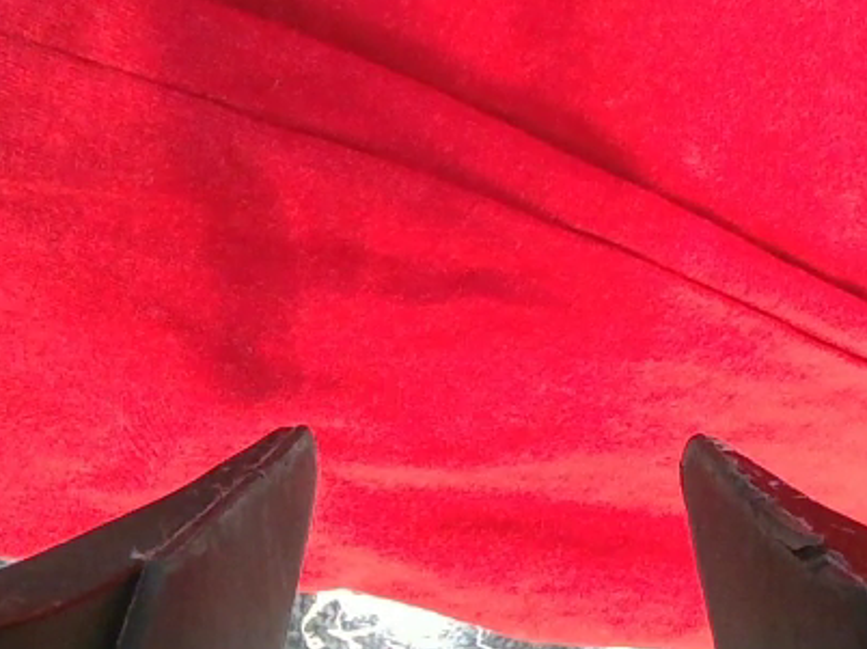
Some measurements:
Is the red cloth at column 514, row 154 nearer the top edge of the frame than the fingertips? yes
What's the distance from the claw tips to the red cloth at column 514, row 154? 54 millimetres
